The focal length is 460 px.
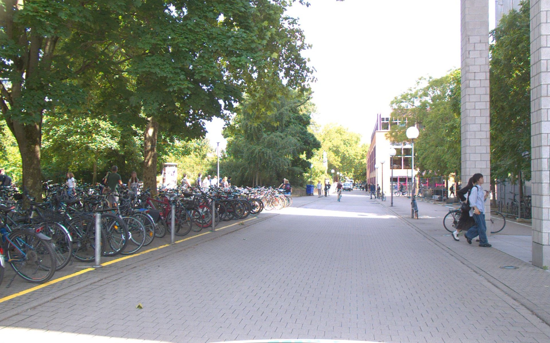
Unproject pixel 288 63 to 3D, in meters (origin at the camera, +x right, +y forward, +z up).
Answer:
(0.32, 17.42, 3.77)

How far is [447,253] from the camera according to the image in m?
10.1

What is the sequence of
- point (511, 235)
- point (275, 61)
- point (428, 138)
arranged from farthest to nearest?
point (428, 138)
point (275, 61)
point (511, 235)

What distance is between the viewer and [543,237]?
25.9ft

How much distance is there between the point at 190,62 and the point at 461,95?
336 inches

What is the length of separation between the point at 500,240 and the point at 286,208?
14.9m

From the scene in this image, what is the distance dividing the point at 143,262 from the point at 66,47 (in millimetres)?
4451

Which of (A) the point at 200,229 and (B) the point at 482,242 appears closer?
(B) the point at 482,242

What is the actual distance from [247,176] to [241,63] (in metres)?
37.2

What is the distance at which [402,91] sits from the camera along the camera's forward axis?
52.3 metres

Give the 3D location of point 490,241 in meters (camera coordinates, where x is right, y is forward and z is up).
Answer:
(5.24, 11.47, -1.73)

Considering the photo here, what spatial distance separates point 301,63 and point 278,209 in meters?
10.0

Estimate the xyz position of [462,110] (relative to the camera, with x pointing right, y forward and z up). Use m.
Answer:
(5.42, 13.72, 1.64)

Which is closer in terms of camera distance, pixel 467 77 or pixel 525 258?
pixel 525 258

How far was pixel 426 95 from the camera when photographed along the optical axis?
59348mm

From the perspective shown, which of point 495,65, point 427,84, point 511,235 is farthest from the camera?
point 427,84

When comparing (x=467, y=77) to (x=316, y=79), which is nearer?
(x=467, y=77)

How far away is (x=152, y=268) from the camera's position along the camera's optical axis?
298 inches

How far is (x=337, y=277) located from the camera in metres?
7.32

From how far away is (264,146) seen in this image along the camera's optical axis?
42262 millimetres

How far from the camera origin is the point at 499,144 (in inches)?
696

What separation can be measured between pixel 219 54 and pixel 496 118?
12.1 meters

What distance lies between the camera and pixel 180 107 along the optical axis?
11.9 m
